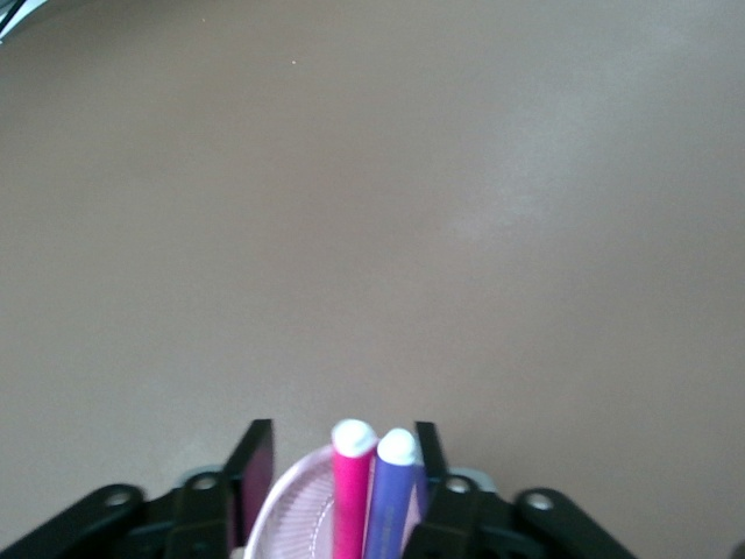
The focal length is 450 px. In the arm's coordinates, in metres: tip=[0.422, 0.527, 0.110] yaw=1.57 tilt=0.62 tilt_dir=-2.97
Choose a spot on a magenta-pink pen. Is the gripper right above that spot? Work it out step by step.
Magenta-pink pen: at (354, 489)
Where the gripper would land: (345, 445)
Gap right in the picture ~ 0.003 m
Gap up in the picture ~ -0.015 m
Picture right, in the arm's axes = (cos(yaw), sin(yaw)) = (cos(1.57), sin(1.57)) = (0.001, 1.000)
Picture up, in the arm's axes = (-sin(yaw), cos(yaw)) = (-1.000, 0.001)
Move = gap right * picture right + gap up * picture up = 0.003 * (0.001, 1.000) + (-0.015) * (-1.000, 0.001) = (0.015, 0.003) m
Target = tip + move = (0.422, 0.527) + (0.015, 0.003) = (0.437, 0.530) m
Length of the move = sqrt(0.015**2 + 0.003**2) = 0.015 m
Lined up (within 0.02 m)? 0.015 < 0.02, so yes
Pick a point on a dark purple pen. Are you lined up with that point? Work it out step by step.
Dark purple pen: at (392, 494)
Where the gripper would land: (345, 445)
Gap right in the picture ~ 0.017 m
Gap up in the picture ~ -0.017 m
Picture right, in the arm's axes = (cos(yaw), sin(yaw)) = (cos(1.57), sin(1.57)) = (0.001, 1.000)
Picture up, in the arm's axes = (-sin(yaw), cos(yaw)) = (-1.000, 0.001)
Move = gap right * picture right + gap up * picture up = 0.017 * (0.001, 1.000) + (-0.017) * (-1.000, 0.001) = (0.017, 0.017) m
Target = tip + move = (0.422, 0.527) + (0.017, 0.017) = (0.439, 0.544) m
Length of the move = sqrt(0.017**2 + 0.017**2) = 0.024 m
Lined up (within 0.02 m)? 0.024 >= 0.02, so no
